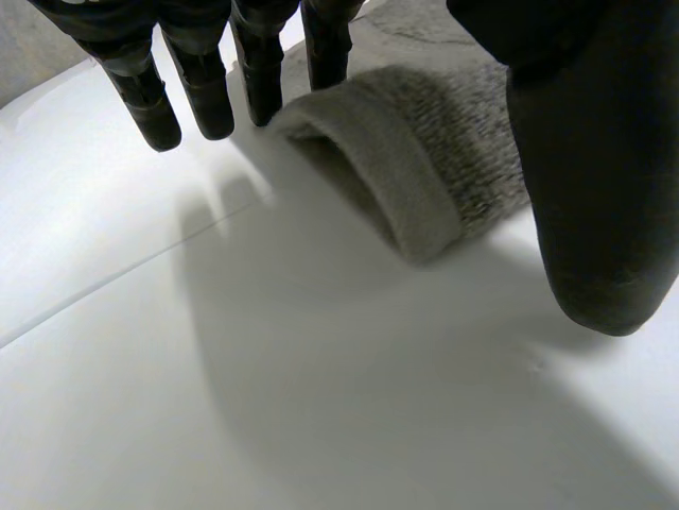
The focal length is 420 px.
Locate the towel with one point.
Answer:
(424, 181)

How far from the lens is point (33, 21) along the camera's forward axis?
532 mm
